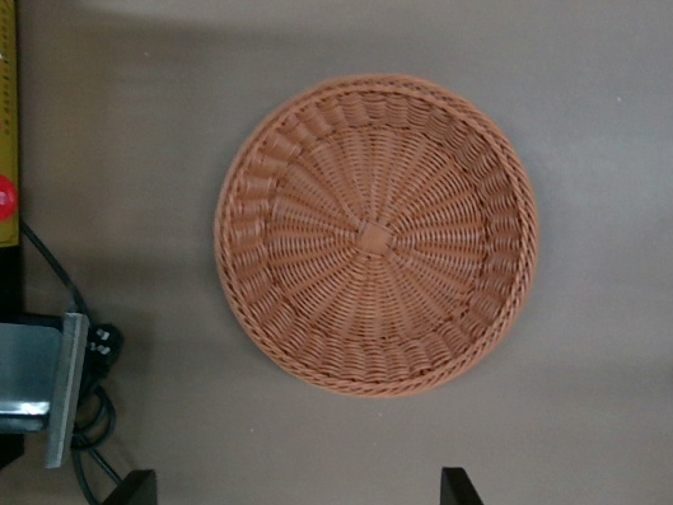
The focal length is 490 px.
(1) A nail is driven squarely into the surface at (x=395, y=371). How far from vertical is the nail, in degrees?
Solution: 45
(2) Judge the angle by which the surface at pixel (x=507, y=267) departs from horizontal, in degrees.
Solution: 46
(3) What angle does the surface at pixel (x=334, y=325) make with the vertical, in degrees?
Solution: 75
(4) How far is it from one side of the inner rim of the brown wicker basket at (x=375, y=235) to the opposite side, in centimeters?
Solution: 27
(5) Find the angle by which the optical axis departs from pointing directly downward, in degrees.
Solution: 6
